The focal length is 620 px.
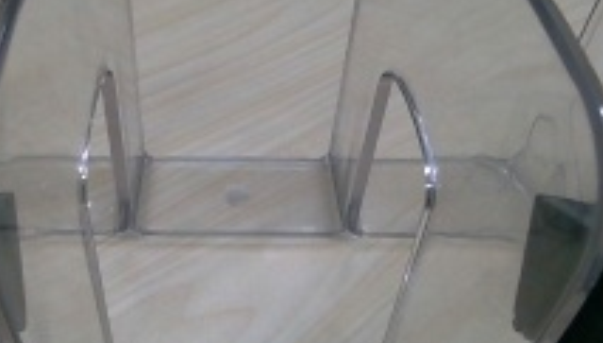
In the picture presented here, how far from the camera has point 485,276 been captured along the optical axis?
0.334 feet

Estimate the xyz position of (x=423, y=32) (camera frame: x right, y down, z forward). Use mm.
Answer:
(26, -30, 138)

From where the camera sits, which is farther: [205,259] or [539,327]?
[205,259]

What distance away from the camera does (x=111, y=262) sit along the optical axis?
211 mm

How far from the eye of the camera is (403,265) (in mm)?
222

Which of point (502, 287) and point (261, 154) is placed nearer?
point (502, 287)

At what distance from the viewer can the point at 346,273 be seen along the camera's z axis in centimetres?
21.9

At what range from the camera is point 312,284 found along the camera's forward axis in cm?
21.4

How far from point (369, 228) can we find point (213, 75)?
0.117 metres

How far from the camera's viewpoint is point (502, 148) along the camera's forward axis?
96mm

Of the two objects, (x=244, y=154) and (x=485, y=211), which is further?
(x=244, y=154)

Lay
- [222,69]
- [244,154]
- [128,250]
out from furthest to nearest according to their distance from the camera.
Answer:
1. [222,69]
2. [244,154]
3. [128,250]

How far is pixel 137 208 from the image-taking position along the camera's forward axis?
9.08 inches

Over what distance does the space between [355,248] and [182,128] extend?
94mm

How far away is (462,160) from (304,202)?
134mm

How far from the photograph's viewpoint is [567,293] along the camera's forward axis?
7.9 cm

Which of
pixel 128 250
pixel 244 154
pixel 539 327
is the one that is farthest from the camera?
pixel 244 154

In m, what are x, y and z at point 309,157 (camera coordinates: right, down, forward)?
(0.003, -0.006, 0.261)

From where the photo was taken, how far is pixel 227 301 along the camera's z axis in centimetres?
20.5

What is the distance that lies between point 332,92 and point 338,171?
5.8 centimetres

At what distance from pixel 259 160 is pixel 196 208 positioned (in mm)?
38

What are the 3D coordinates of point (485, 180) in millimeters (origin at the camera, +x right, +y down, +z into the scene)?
(29, 1, 102)

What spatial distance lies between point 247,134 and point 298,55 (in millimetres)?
69
